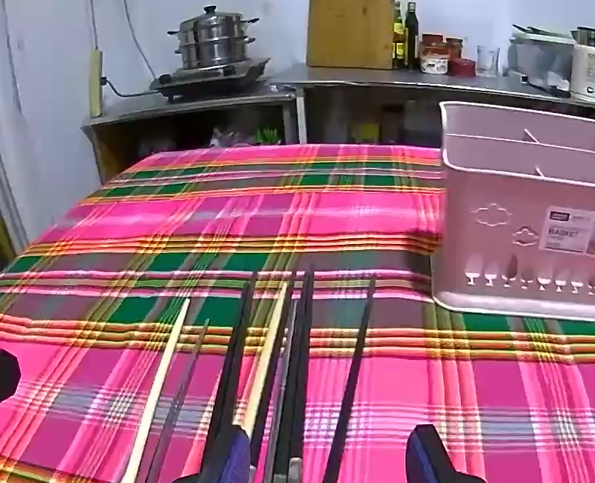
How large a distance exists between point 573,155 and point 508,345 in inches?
6.08

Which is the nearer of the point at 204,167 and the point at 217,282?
the point at 217,282

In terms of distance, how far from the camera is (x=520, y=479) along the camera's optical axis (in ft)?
0.637

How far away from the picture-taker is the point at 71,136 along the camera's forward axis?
1.397 metres

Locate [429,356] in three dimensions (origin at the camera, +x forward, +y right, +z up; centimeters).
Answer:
(28.4, 8.6, -7.3)

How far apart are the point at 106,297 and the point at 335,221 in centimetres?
23.8

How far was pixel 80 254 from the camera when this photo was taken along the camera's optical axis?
468mm

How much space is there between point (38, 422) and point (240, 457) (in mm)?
238

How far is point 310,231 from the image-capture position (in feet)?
1.500

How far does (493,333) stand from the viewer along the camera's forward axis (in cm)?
29.9

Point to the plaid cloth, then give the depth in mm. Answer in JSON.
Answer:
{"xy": [550, 419], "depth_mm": 226}

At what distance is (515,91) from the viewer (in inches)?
49.10

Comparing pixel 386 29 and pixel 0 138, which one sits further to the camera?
pixel 386 29

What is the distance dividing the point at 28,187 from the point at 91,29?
59.5 cm

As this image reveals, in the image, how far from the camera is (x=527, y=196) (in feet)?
0.914

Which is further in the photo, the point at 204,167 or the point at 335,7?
the point at 335,7

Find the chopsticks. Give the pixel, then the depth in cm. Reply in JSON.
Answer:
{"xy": [292, 391], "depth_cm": 26.7}

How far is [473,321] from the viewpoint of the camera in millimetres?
314

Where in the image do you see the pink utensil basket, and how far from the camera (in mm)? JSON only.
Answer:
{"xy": [536, 227], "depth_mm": 287}

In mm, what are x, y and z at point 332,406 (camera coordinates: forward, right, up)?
(255, 20, -96)
